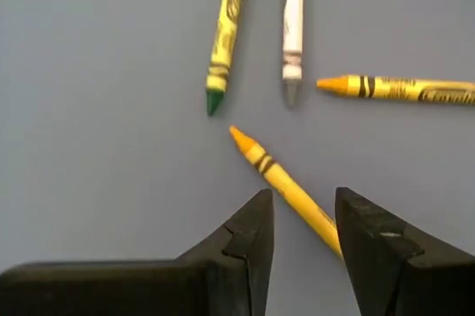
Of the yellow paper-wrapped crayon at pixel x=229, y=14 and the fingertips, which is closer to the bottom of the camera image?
The fingertips.
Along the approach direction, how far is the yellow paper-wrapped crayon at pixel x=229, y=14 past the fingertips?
1.7 inches.
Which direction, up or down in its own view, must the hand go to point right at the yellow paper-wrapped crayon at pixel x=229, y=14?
Up.
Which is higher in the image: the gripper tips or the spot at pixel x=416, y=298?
The gripper tips.
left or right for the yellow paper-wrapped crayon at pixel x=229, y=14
Left.
